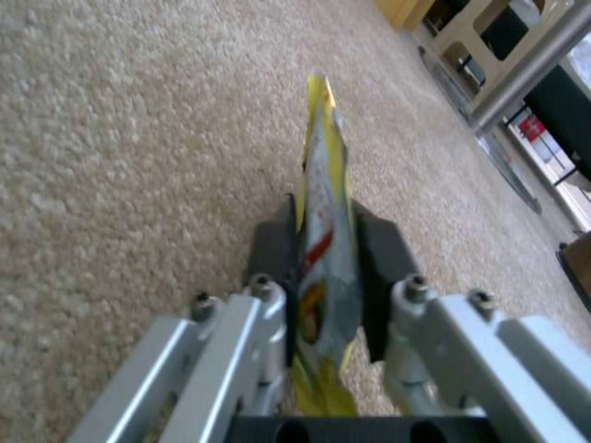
Determine whether the point at (x=244, y=156) is located at a distance greater than 0.096 m from the camera. Yes or no?
Yes
Check the photo: how much farther is the yellow-silver wrapper at pixel (x=323, y=160) than the point at (x=83, y=250) (m)? No need to be exact. Just the number.
0.03
Would the point at (x=169, y=134) be more than 0.075 m from the camera in this shot? Yes or no?
Yes
Camera-to-point at (x=368, y=80) range (m)? No need to be exact. Just the number.
0.39
Give me the depth of the point at (x=470, y=189). I need it in m. No need to be exact. Just the number.
0.47
